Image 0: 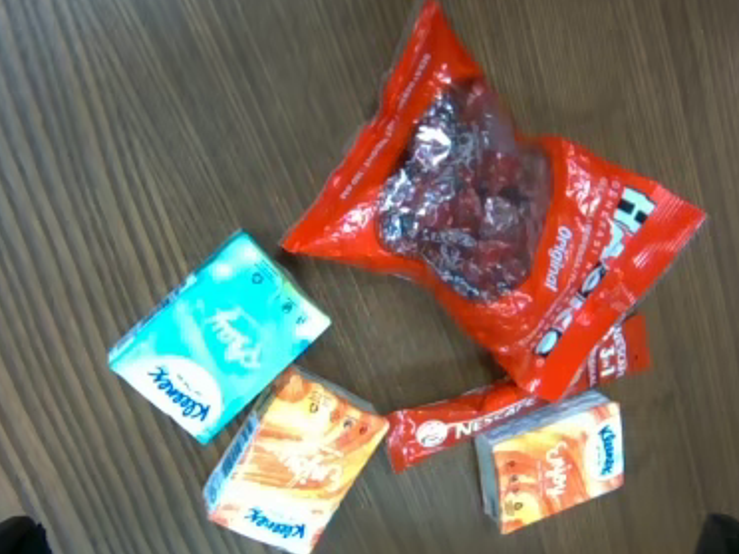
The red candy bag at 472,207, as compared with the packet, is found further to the right in the image.
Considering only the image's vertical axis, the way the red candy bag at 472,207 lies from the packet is up.
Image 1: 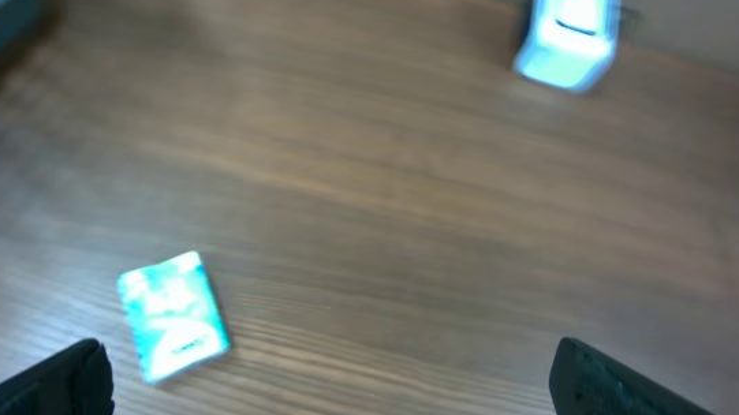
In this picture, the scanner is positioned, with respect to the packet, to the right.
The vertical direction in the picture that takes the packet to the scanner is up.
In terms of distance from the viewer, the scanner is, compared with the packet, farther.
